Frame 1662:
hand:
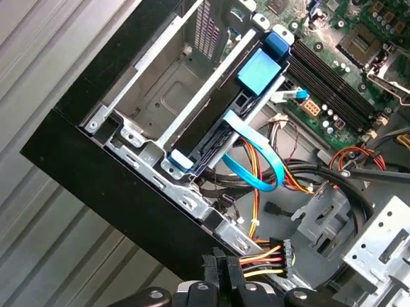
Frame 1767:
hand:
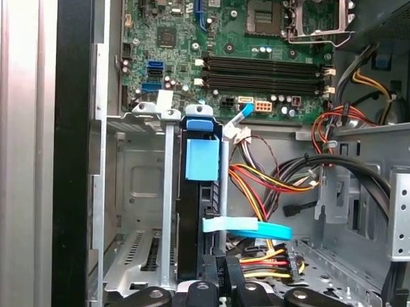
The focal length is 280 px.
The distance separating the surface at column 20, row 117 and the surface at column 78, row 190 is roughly 0.222 m.
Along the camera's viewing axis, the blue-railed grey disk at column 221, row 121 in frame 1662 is 0.197 m out.
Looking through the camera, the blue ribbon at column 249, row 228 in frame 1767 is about 0.173 m away.
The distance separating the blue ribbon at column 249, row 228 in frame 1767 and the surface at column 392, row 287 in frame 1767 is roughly 0.128 m.
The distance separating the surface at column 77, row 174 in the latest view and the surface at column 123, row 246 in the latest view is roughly 0.126 m.
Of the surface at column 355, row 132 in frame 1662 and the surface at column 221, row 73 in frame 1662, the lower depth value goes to the surface at column 221, row 73 in frame 1662.
